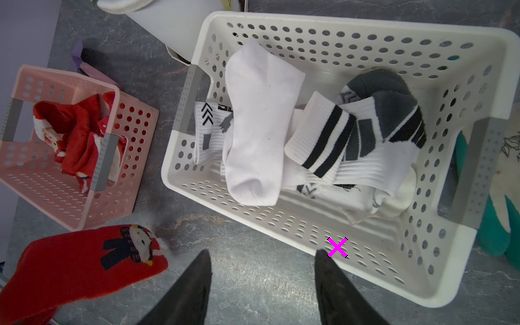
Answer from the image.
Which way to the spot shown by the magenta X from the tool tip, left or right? right
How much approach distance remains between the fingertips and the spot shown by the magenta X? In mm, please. approx. 65 mm
